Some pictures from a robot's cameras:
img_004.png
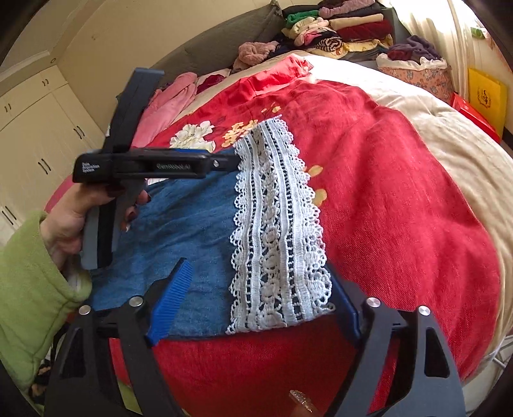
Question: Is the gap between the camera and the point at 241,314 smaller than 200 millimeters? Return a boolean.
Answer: True

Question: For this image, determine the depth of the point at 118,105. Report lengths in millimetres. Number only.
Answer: 119

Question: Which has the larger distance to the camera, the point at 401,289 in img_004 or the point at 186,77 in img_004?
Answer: point at 186,77 in img_004

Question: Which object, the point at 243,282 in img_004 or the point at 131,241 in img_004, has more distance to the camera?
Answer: point at 131,241 in img_004

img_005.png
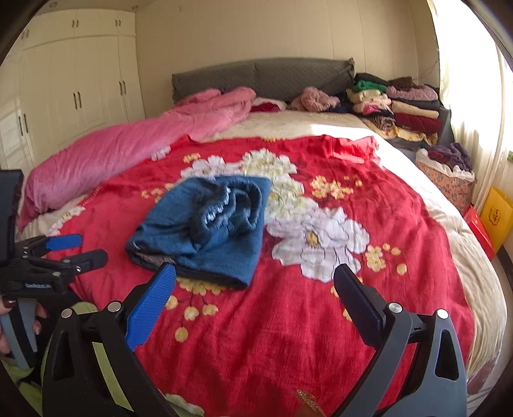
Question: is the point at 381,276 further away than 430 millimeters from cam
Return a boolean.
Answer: False

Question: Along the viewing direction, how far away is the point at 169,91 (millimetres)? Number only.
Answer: 2218

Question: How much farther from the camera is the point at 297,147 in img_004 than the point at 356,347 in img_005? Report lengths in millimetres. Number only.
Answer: 66

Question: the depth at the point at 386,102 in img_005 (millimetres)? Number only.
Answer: 1223

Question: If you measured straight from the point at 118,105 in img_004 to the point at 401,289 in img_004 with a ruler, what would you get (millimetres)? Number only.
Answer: 238

